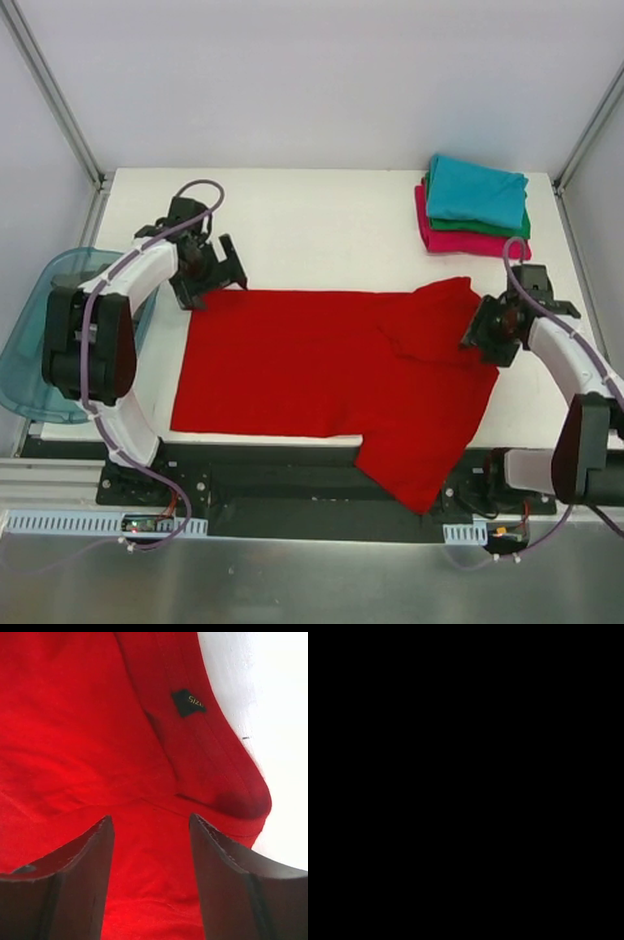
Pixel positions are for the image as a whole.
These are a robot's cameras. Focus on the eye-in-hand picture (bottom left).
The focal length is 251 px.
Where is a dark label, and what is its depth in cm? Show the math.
Pixel: (188, 702)
Edges: (183, 689), (193, 713)
Size in the image = sqrt((193 - 183)**2 + (713 - 689)**2) = 26 px
True size ~ 1.4 cm
Distance = focal length * true size / size in the image = 251 * 1.4 / 26 = 13.5 cm
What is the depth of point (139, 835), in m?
0.216
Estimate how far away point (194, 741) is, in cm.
15.7
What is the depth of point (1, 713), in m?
0.182
